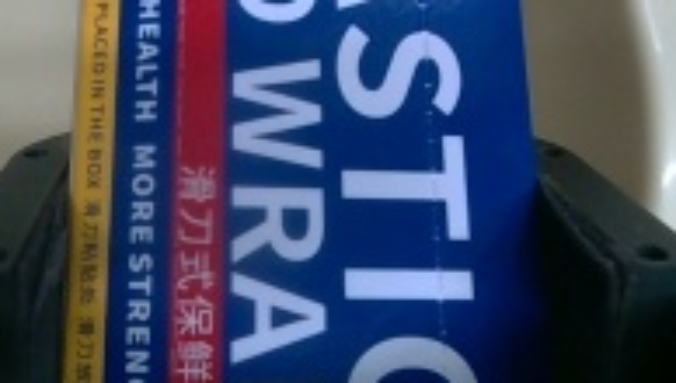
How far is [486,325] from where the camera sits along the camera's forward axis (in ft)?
0.29

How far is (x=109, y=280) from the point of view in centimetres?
8.0

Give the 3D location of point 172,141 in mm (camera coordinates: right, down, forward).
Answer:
(-19, -6, 83)

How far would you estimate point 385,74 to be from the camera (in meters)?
0.09

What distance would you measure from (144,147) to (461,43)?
0.04 metres

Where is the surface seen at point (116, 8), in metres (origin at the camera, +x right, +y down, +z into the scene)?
(-0.026, -0.021, 0.085)

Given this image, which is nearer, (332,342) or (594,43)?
(332,342)

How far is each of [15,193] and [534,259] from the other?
58 mm

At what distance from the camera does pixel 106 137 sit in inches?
3.23

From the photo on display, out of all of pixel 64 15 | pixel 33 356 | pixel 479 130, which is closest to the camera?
pixel 33 356

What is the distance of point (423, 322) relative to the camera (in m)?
0.09

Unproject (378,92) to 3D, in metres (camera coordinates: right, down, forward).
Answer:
(0.004, -0.012, 0.090)

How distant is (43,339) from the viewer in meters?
0.07

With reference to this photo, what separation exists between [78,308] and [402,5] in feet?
0.17

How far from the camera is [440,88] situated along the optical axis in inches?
3.59

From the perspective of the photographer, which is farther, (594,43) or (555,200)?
(594,43)

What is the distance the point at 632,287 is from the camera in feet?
0.25

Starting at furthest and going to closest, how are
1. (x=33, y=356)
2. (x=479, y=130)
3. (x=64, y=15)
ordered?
(x=64, y=15)
(x=479, y=130)
(x=33, y=356)

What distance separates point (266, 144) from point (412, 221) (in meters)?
0.02

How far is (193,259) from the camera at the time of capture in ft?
0.27

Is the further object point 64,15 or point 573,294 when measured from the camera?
point 64,15

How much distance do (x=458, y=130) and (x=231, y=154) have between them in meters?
0.03
